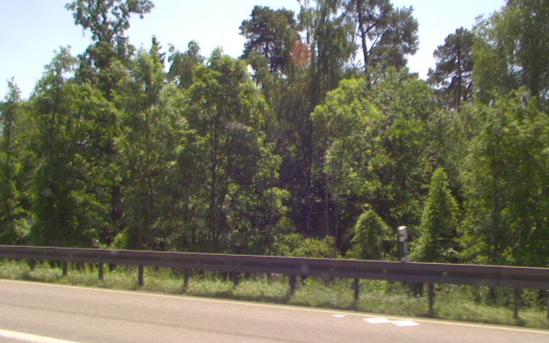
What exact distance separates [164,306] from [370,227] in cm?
1534

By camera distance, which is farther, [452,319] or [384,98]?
[384,98]

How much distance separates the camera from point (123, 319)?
8344 mm

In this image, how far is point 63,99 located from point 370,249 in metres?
18.1

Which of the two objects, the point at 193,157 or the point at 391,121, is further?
the point at 391,121

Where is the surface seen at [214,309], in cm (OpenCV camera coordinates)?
(-102, 224, 936)

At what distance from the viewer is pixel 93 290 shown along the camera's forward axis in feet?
38.5

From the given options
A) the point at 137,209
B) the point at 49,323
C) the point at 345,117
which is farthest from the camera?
the point at 137,209

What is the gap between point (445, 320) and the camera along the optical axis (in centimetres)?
829

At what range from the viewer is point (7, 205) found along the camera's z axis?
33.0 metres

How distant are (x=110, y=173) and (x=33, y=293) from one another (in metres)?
21.4

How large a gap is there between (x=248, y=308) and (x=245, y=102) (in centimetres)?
1536

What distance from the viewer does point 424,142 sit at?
28.8 meters

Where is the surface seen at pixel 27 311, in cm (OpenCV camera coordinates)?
(-401, 219, 904)

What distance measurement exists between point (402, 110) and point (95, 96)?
17.0 meters

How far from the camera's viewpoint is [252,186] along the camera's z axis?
2672 centimetres

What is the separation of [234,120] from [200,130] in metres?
2.00

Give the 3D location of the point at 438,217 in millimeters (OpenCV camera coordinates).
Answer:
(5839, 1601, 19831)

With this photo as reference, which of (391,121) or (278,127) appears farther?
(278,127)

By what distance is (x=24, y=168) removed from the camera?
36.1 metres

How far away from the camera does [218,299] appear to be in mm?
10364

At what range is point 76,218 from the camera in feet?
102

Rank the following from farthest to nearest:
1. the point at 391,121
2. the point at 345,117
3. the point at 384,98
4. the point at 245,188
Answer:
the point at 384,98
the point at 391,121
the point at 245,188
the point at 345,117
